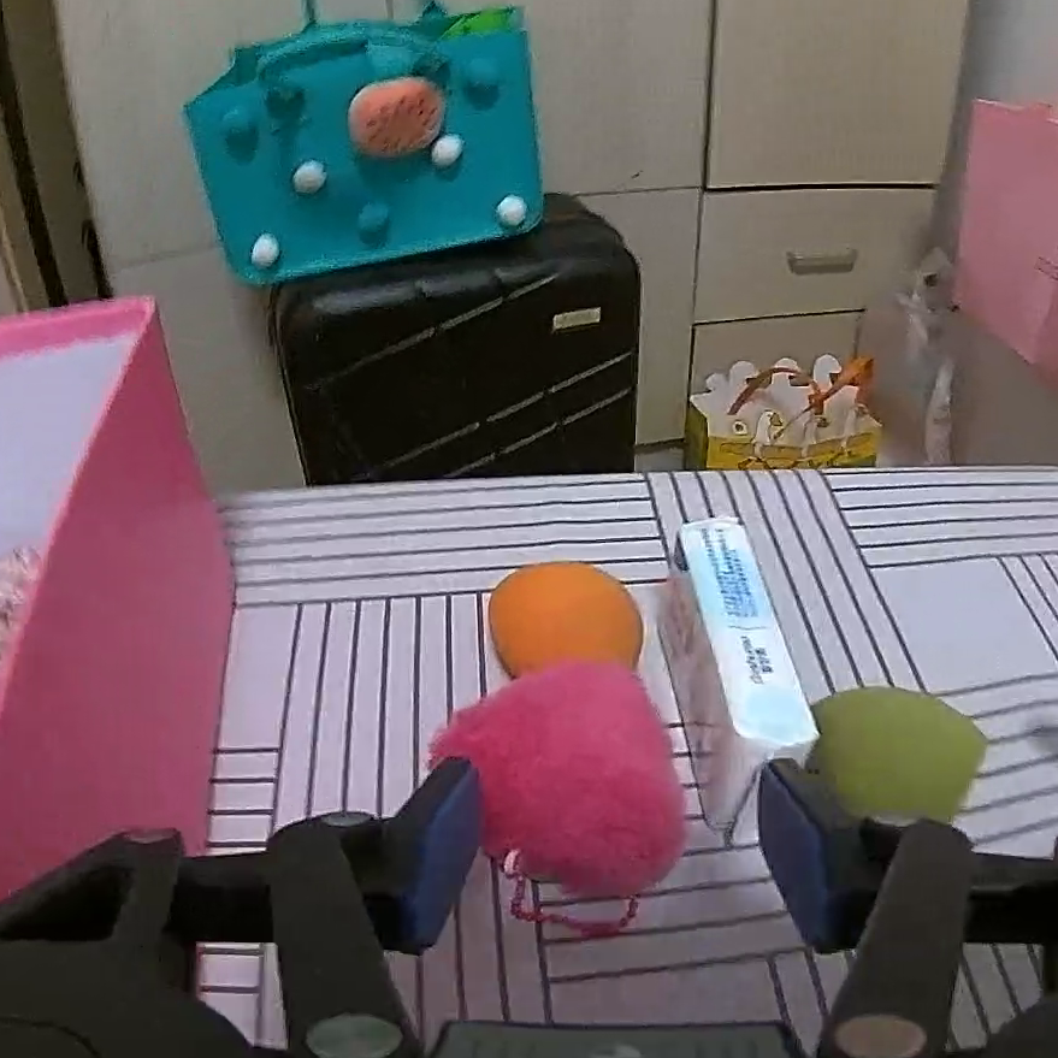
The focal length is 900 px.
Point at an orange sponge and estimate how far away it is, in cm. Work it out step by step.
Position in the image: (562, 615)
Edges: (488, 623), (639, 612)
Span in the image = √((639 − 488)² + (623 − 612)²) = 151 px
True span ≈ 4.3 cm
Distance = focal length × true span / span in the image = 900 × 4.3 / 151 = 25.6 cm
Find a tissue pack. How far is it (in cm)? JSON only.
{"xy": [740, 669], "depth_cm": 22.0}
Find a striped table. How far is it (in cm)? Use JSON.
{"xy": [1023, 597], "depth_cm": 30.3}
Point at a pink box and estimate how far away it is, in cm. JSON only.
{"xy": [96, 597], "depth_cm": 16.6}
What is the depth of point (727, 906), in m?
0.22
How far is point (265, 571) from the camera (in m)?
0.30
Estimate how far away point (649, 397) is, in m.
1.19
